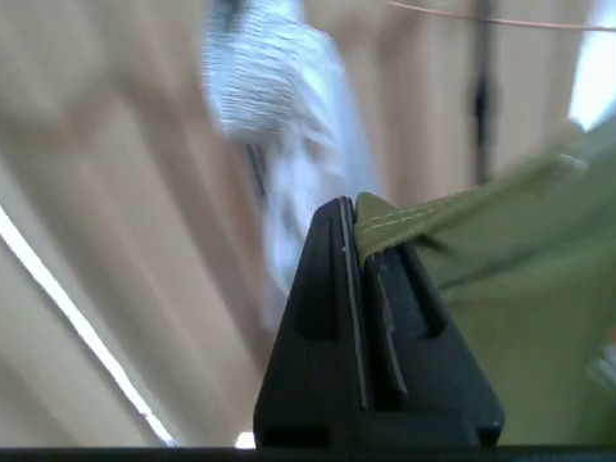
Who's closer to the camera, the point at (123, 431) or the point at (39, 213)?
point at (39, 213)
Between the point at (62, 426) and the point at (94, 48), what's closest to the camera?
point at (94, 48)
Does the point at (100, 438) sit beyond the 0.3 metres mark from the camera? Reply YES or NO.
YES.
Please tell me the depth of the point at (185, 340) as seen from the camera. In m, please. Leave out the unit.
0.693
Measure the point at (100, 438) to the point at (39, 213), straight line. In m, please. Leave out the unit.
0.401
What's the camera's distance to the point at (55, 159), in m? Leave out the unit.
0.505
